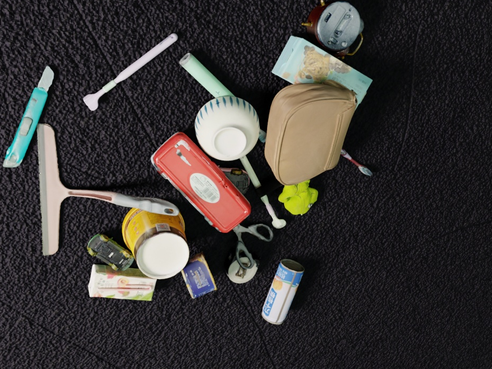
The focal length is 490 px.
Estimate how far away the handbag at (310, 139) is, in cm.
87.4
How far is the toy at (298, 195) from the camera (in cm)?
97.4
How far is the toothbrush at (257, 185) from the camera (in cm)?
96.3
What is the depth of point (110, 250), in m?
0.895
